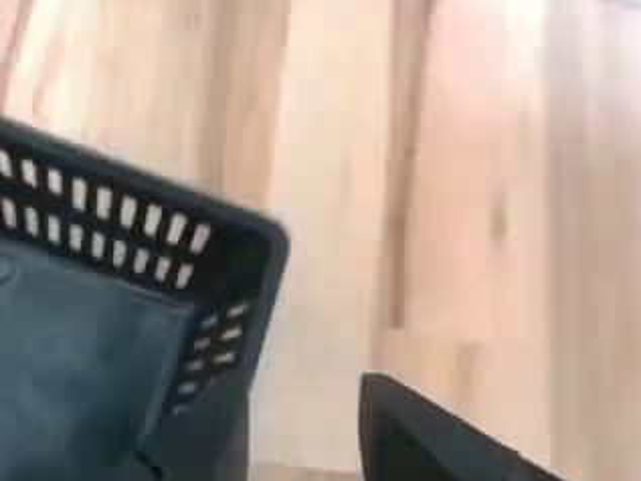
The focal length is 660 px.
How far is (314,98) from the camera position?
0.250 meters

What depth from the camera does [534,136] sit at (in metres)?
0.276

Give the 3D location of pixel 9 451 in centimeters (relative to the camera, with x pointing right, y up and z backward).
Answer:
(-9.0, -6.1, -17.7)

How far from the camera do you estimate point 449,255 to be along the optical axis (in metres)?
0.246

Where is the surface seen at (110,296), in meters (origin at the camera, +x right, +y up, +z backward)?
(-0.067, -0.018, -0.201)

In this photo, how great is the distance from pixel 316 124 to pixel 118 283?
9.5 centimetres

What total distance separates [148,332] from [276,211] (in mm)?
62

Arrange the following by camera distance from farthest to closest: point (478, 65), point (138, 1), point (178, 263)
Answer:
point (478, 65), point (138, 1), point (178, 263)

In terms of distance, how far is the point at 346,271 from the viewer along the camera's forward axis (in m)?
0.231

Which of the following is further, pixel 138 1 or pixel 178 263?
pixel 138 1

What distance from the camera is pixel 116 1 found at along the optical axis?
23.8 centimetres

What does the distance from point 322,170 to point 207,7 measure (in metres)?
0.076

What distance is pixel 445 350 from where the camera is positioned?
23.2cm

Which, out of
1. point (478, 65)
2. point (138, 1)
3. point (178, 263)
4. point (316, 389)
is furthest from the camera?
point (478, 65)

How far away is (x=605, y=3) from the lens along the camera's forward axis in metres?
0.314

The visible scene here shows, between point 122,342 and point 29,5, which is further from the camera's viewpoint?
point 29,5

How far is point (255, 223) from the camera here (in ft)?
0.534

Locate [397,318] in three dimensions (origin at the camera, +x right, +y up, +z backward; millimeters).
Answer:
(26, -27, -231)

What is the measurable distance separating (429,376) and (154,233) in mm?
108

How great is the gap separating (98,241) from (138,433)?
59mm

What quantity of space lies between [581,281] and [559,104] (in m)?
0.077

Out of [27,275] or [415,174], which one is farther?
[415,174]

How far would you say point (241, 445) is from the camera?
0.276 ft
